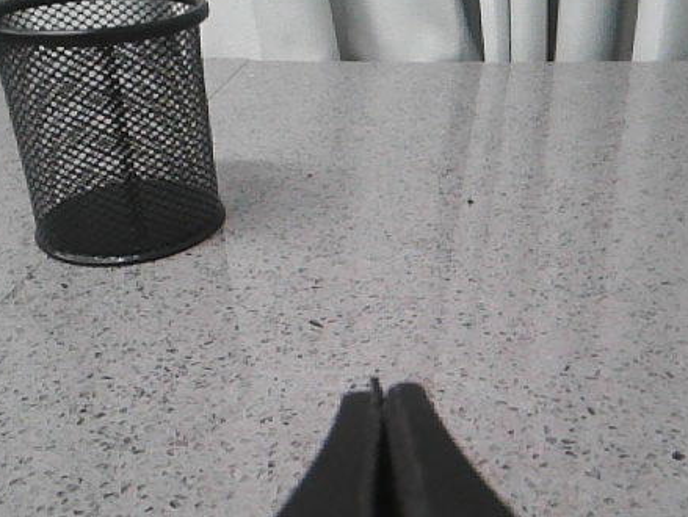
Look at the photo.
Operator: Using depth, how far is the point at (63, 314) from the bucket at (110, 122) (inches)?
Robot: Around 3.0 in.
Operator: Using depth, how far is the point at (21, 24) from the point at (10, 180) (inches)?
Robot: Around 4.2 in.
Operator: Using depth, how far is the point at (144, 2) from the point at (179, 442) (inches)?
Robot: Around 8.4 in.
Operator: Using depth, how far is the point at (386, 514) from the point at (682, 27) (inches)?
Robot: Around 23.2 in.
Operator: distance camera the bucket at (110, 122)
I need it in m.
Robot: Its depth is about 0.303 m.
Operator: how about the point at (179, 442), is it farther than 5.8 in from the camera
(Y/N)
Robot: Y
